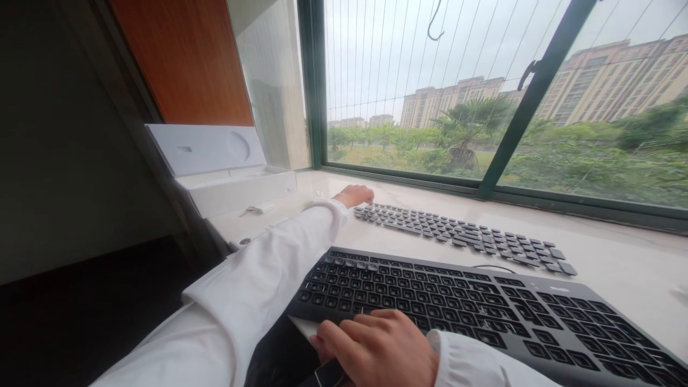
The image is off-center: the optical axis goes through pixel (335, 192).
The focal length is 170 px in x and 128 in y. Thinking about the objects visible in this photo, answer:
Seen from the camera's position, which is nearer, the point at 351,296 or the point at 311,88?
the point at 351,296

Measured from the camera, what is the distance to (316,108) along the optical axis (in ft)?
3.256

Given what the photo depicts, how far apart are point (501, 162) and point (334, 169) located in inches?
32.04

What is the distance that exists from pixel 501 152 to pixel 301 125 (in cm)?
156.6

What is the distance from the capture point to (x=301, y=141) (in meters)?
1.750

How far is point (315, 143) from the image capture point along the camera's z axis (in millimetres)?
1110

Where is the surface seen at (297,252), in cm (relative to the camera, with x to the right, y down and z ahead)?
(-5.4, 11.3, 23.7)

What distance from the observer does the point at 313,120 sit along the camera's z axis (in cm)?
103.0

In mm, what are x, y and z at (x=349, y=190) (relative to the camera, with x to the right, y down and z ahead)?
(38, -8, 442)

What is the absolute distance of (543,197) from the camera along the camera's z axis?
54.7cm

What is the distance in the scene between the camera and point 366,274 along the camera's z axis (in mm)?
276

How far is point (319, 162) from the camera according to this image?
1.176 meters

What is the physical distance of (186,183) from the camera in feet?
2.051

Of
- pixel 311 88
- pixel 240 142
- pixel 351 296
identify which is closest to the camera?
pixel 351 296

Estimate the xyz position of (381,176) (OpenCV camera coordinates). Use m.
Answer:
(0.266, -0.121, 0.961)

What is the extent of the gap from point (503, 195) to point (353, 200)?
1.917 ft

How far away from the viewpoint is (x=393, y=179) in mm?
897

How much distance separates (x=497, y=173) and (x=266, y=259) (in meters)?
0.760

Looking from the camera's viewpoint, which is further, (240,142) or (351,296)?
(240,142)

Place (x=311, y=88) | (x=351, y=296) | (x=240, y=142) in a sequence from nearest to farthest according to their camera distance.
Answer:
(x=351, y=296)
(x=240, y=142)
(x=311, y=88)

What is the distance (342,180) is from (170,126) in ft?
2.641

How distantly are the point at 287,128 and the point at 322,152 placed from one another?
39.02 inches

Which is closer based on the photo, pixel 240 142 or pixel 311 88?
pixel 240 142
